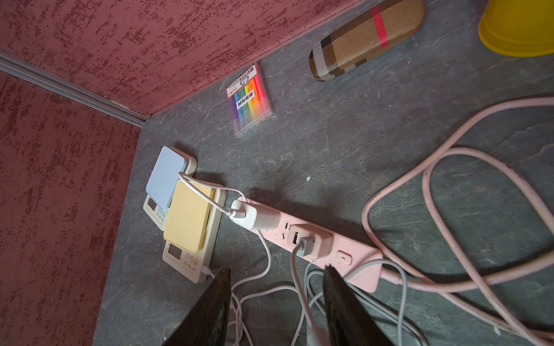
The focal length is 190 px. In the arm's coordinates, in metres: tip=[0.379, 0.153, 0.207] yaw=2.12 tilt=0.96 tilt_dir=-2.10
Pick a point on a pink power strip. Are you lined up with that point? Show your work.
Pink power strip: at (354, 254)
Where the gripper would land, going straight down: (354, 260)
Error right in the picture ~ -0.001 m
Error up in the picture ~ 0.005 m
Picture right, in the arm's axes = (cos(yaw), sin(yaw)) = (cos(2.12), sin(2.12)) = (-0.522, 0.853)
Picture up, in the arm's axes = (-sin(yaw), cos(yaw)) = (-0.853, -0.522)
Move = error right * picture right + error up * picture up = -0.001 * (-0.522, 0.853) + 0.005 * (-0.853, -0.522) = (-0.004, -0.003) m
Goal = tip + move = (0.379, 0.153) + (-0.004, -0.003) = (0.375, 0.150) m
Distance to move = sqrt((-0.004)**2 + (-0.003)**2) = 0.005 m
Lined up (within 0.02 m)? 0.005 < 0.02, so yes
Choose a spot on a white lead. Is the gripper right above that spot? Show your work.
White lead: at (207, 271)
Where the gripper would land, going straight down: (354, 260)
Error right in the picture ~ -0.261 m
Error up in the picture ~ -0.030 m
Picture right, in the arm's axes = (cos(yaw), sin(yaw)) = (cos(2.12), sin(2.12)) = (-0.522, 0.853)
Picture up, in the arm's axes = (-sin(yaw), cos(yaw)) = (-0.853, -0.522)
Move = error right * picture right + error up * picture up = -0.261 * (-0.522, 0.853) + (-0.030) * (-0.853, -0.522) = (0.162, -0.207) m
Goal = tip + move = (0.379, 0.153) + (0.162, -0.207) = (0.541, -0.054) m
Distance to move = sqrt(0.162**2 + (-0.207)**2) = 0.263 m
Lined up (within 0.02 m)? 0.263 >= 0.02, so no
